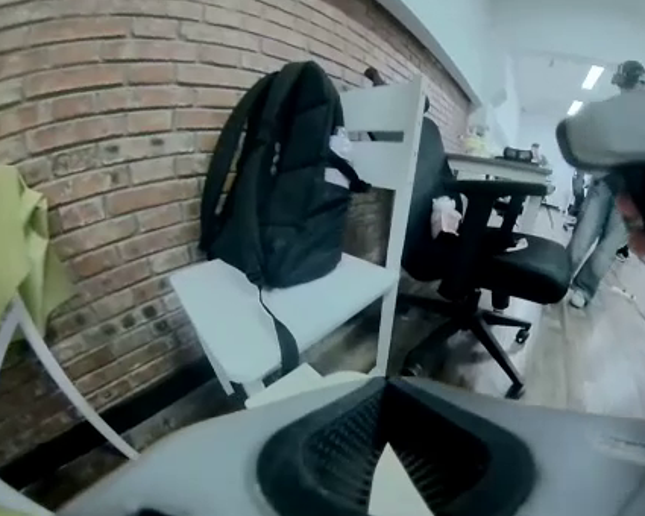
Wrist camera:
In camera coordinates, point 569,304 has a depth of 91.4cm.
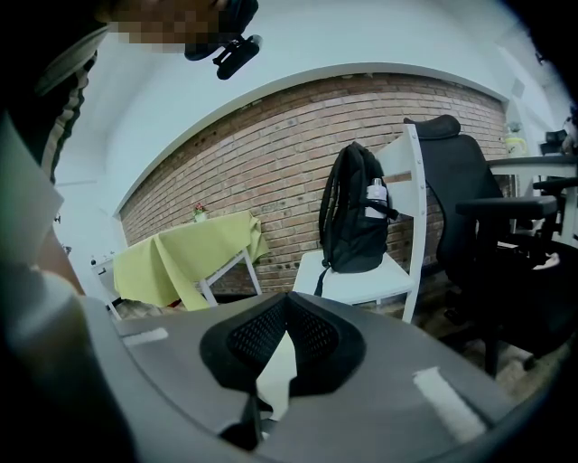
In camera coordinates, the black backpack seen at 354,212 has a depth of 45.1cm.
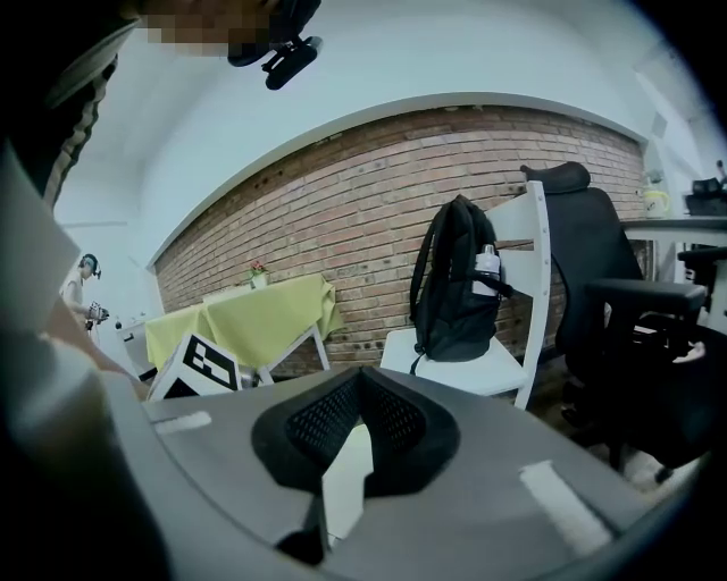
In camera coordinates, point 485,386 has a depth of 32.2cm.
